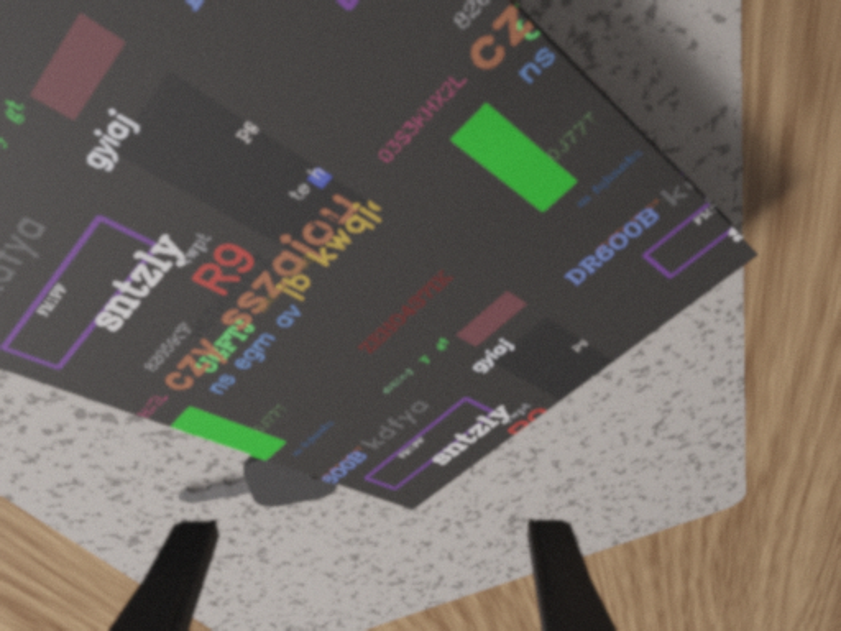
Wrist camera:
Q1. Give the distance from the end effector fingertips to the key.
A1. 0.113 meters.

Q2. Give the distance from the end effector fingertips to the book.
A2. 0.060 meters.

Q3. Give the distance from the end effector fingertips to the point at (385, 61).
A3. 0.078 meters.

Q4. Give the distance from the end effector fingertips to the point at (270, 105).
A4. 0.074 meters.

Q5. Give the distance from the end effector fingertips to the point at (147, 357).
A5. 0.073 meters.

